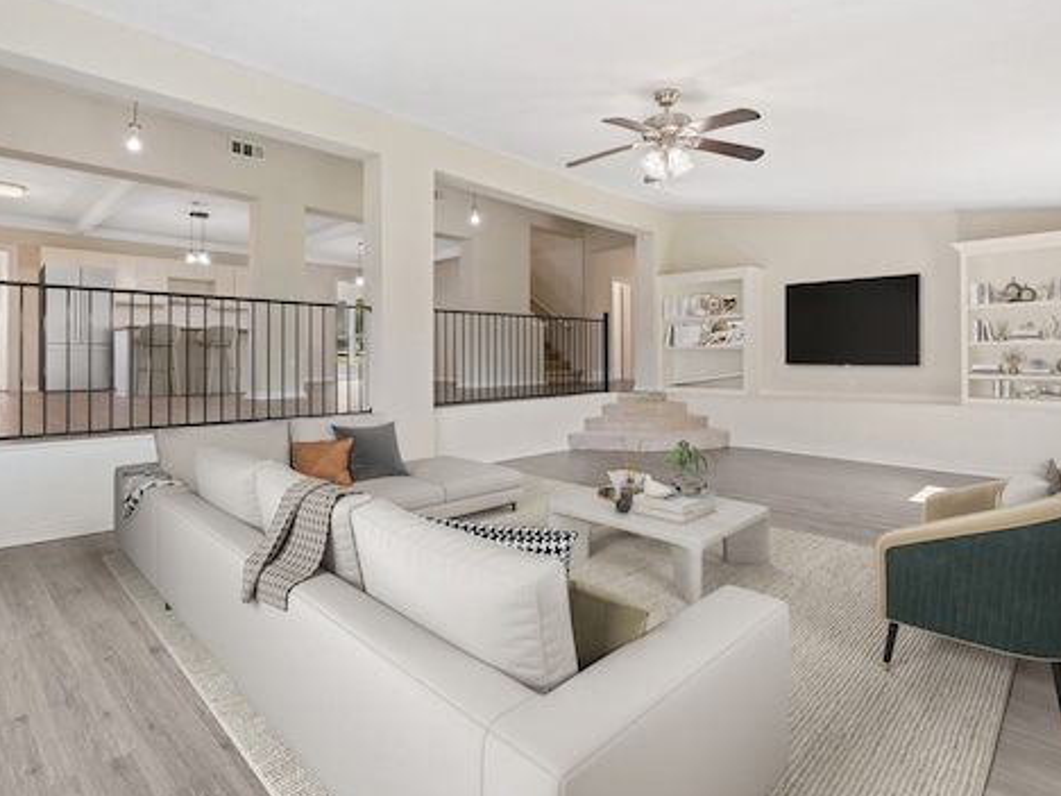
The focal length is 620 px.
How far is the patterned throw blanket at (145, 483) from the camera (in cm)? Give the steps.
Endpoints: (119, 517), (181, 479)
Actual size ≈ 38.0 cm
Size in the image = √((181 − 119)² + (517 − 479)²) = 73 px
Depth = focal length × actual size / size in the image = 620 × 38.0 / 73 = 322.7 cm
